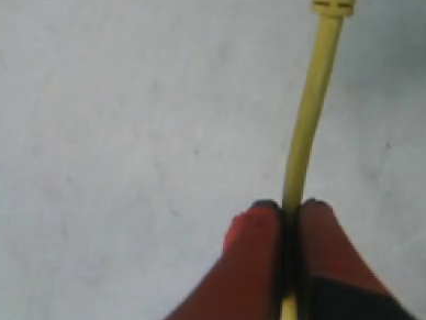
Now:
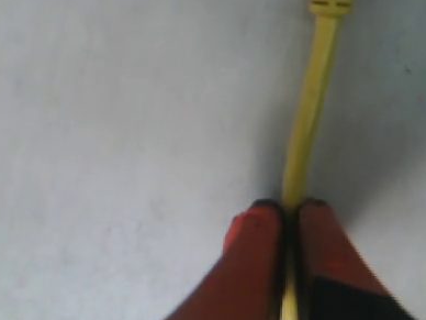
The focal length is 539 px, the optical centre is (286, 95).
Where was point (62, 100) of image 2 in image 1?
out of view
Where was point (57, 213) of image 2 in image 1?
[153, 52]
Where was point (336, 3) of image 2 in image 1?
moved
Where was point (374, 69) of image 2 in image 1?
out of view
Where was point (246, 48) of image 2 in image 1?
out of view
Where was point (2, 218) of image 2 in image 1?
[115, 54]
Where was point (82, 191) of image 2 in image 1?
[171, 36]
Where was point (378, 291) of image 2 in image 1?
on the gripper
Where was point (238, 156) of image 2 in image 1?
[282, 12]
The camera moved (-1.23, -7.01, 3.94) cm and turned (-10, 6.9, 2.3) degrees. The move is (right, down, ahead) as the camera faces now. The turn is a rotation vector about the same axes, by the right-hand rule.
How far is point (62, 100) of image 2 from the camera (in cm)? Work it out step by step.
Same point in image 1: out of view, so can't triangulate
Depth ≈ 12.4 cm
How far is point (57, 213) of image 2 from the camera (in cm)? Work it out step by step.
Same point in image 1: (153, 52)
Lens distortion: small
Without the rotation = (153, 52) rotated by (10, -6.9, -2.3) degrees = (73, -42)
Parallax in y = -42 - 213 = -255 px
Pixels from centre = -42 - 95 = -137 px
Depth = (focal length × move down - pixels from centre × move ahead) / parallax = (539 × (-7.01) - (-137) × 3.94) / (-255) = (-3778.39 - (-539.78)) / (-255) = -3238.61 / (-255) = 12.7 cm
